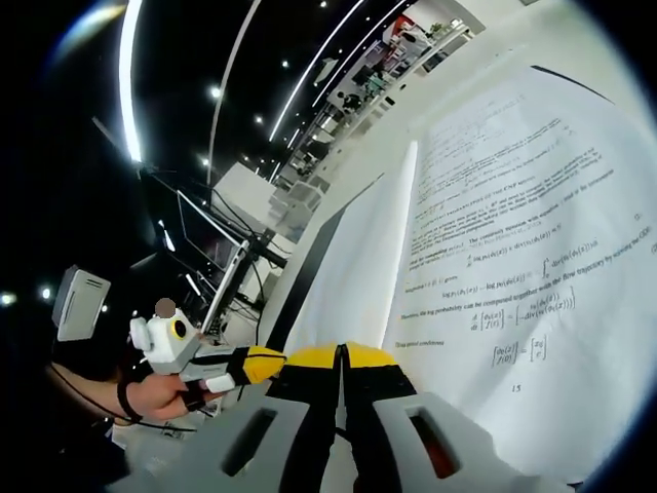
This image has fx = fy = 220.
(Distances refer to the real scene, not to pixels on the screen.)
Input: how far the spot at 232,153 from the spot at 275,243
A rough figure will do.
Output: 3.4 metres
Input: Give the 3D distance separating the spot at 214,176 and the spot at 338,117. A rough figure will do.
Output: 3.2 metres
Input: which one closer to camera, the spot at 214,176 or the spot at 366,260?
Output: The spot at 366,260
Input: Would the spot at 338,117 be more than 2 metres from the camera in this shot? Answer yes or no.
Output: Yes
